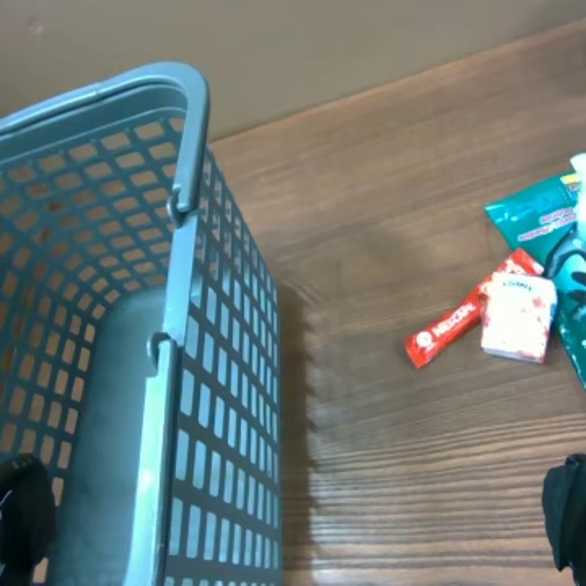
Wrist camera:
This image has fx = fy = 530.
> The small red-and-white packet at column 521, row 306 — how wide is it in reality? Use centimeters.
5.5 cm
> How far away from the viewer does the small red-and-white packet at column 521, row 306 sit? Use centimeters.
47.6 cm
